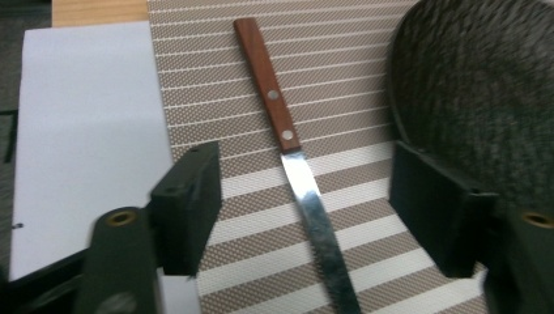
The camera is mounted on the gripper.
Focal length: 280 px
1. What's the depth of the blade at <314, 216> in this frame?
It's roughly 0.160 m from the lens.
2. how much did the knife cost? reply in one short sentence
i can't tell the knife's price from a photo.
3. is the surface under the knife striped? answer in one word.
yes
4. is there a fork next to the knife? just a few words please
no, there's no fork
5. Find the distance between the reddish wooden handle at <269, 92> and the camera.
Maybe 0.174 m.
